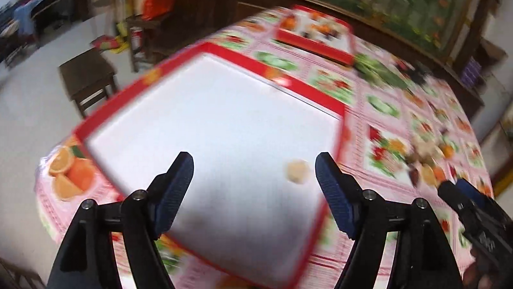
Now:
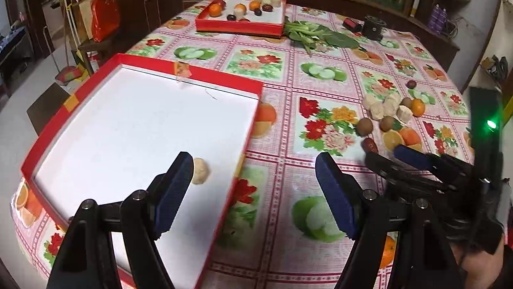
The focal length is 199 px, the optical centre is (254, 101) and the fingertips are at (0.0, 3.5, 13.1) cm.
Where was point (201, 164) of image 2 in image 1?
[303, 166]
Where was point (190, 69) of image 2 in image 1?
[284, 77]
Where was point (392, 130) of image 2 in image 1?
[428, 166]
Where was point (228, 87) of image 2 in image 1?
[317, 103]
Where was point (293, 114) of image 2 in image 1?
[362, 137]
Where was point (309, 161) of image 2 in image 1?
[374, 178]
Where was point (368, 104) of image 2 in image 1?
[415, 142]
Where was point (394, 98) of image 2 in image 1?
[434, 141]
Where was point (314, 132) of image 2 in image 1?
[377, 155]
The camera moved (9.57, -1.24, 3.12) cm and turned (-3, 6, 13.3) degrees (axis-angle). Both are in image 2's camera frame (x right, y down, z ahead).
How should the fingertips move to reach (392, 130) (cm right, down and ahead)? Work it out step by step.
In image 1: (428, 166)
Lens distortion: too large to triangulate
Depth by eye ≈ 24.7 cm
Right of the camera ≈ 21.0 cm
Down from the camera ≈ 4.3 cm
From the fingertips = (right, down, depth) - fingertips = (21.0, 4.3, 24.7) - (0.0, 3.5, 13.1) = (21.0, 0.8, 11.6) cm
Between the fingers? no
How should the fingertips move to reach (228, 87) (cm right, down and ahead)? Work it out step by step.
In image 1: (317, 103)
Lens distortion: small
Without the rotation = (317, 103) rotated by (3, -6, -13.3) degrees = (293, 81)
Parallax in x = 293 - 228 = 65 px
Pixels from centre = 293 - 254 = 39 px
Depth = (focal length * move right - pixels from centre * move ahead) / parallax = (199 * 9.57 - 39 * 3.12) / 65 = (1904.43 - 121.68) / 65 = 1782.75 / 65 = 27.4 cm
Right of the camera = (x - centre x) * depth / focal length = (228 - 254) * 27.4 / 199 = -3.6 cm
Down from the camera = (y - centre y) * depth / focal length = (87 - 101) * 27.4 / 199 = -1.9 cm
From the fingertips = (right, down, depth) - fingertips = (-3.6, -1.9, 27.4) - (0.0, 3.5, 13.1) = (-3.6, -5.4, 14.3) cm
Between the fingers? no
